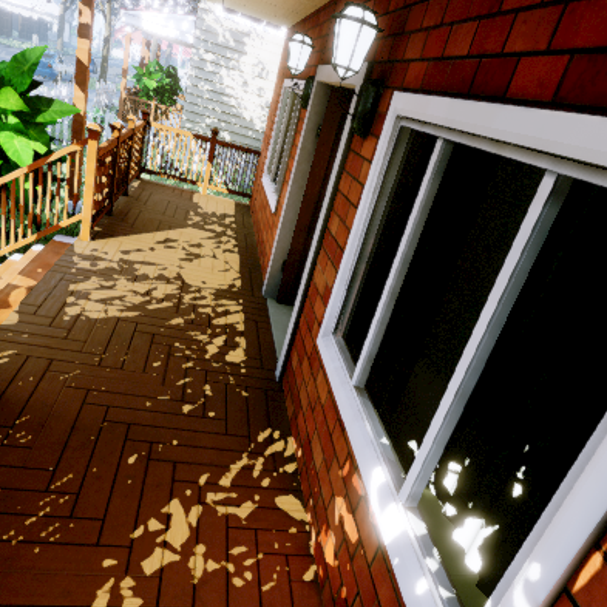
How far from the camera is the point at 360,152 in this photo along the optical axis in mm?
2896

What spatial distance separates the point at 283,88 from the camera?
6929 mm

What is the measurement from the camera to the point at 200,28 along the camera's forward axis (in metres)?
14.9

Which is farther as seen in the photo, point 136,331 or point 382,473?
point 136,331

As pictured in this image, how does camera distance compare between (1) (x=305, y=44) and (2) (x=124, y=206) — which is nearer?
(1) (x=305, y=44)

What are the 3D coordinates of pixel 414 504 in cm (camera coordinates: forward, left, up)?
(165, -38, -70)

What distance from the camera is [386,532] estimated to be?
5.41 feet

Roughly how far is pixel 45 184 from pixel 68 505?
462 cm

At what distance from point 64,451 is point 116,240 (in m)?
3.46

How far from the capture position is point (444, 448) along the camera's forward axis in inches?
68.0

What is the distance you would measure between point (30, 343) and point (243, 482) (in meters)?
1.81

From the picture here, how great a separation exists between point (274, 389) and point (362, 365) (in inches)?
59.2

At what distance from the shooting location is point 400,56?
2533 mm

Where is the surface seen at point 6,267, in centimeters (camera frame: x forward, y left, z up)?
(508, 296, 34)

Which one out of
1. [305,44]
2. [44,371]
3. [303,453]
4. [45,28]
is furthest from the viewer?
[45,28]

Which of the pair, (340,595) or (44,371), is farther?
(44,371)

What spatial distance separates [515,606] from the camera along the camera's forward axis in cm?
103

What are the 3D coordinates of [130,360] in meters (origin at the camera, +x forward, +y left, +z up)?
(3.52, 1.22, -0.42)

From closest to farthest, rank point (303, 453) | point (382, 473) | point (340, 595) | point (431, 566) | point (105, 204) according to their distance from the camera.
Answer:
point (431, 566), point (382, 473), point (340, 595), point (303, 453), point (105, 204)

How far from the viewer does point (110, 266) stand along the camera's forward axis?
492 cm

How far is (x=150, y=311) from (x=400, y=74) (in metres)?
2.80

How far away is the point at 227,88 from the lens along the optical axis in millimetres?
15653

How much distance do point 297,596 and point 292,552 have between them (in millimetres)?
237
